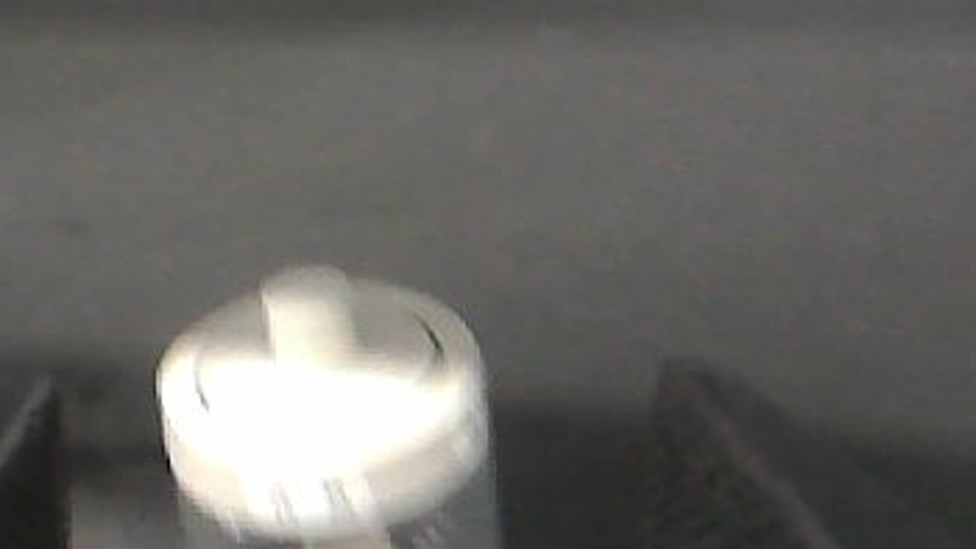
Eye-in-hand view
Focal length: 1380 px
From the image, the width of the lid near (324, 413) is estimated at 8.0 centimeters.
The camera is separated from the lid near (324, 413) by 33.1 centimeters.
